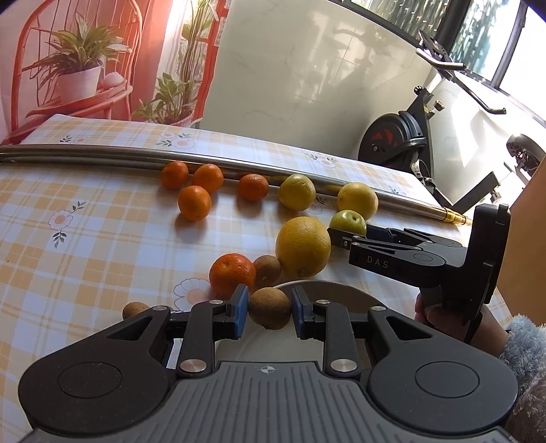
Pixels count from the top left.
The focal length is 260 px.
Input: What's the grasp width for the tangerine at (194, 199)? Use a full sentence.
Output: Side to side, the width of the tangerine at (194, 199) is about 3.4 cm.
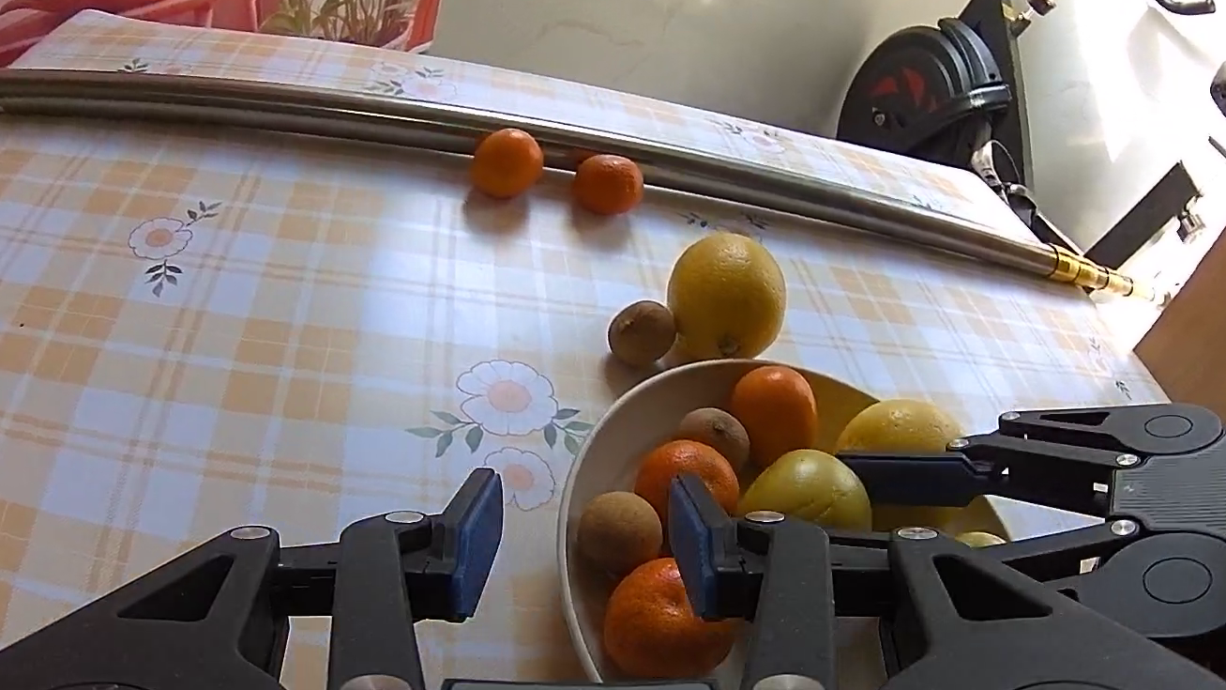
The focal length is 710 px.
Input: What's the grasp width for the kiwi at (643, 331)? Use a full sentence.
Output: Side to side, the width of the kiwi at (643, 331) is about 2.9 cm.
